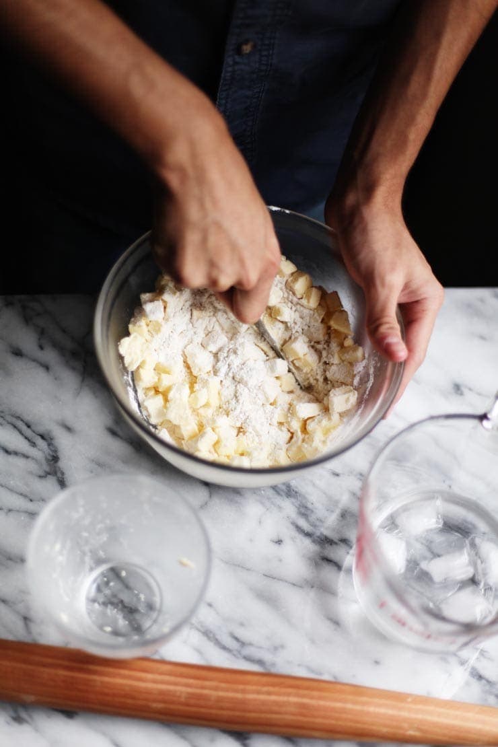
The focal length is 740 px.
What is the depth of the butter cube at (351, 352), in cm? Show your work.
Endpoints: (338, 354), (364, 354)
True size ≈ 3.3 cm
Apparent size = 364 - 338 = 26 px
Distance = focal length · true size / apparent size = 740 · 3.3 / 26 = 93.9 cm
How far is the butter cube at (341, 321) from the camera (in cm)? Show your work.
Endpoints: (341, 309), (341, 333)
True size ≈ 3.1 cm
Apparent size = 333 - 309 = 24 px
Distance = focal length · true size / apparent size = 740 · 3.1 / 24 = 95.6 cm
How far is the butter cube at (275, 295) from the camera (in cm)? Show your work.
Endpoints: (277, 280), (271, 306)
True size ≈ 3.5 cm
Apparent size = √((277 - 271)² + (306 - 280)²) = 27 px
Distance = focal length · true size / apparent size = 740 · 3.5 / 27 = 95.9 cm
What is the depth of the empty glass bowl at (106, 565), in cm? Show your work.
Endpoints: (25, 565), (211, 565)
True size ≈ 21.2 cm
Apparent size = 211 - 25 = 186 px
Distance = focal length · true size / apparent size = 740 · 21.2 / 186 = 84.3 cm
